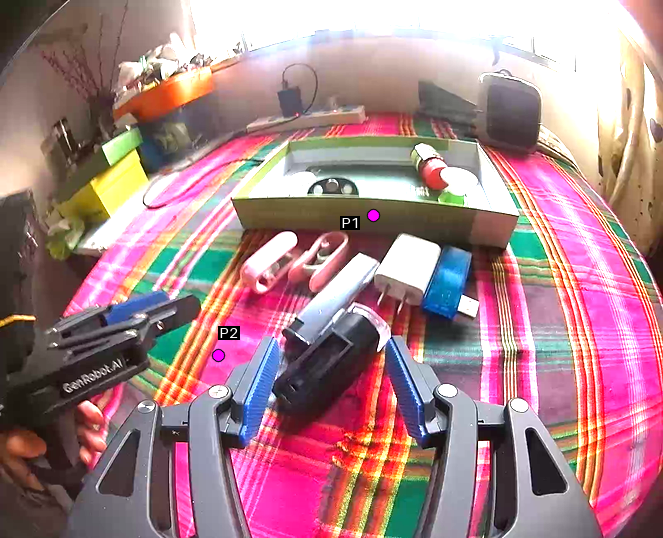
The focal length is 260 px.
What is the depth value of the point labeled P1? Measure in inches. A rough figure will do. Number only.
7
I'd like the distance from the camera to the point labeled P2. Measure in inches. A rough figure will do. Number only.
6
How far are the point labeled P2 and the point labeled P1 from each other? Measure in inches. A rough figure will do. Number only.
6
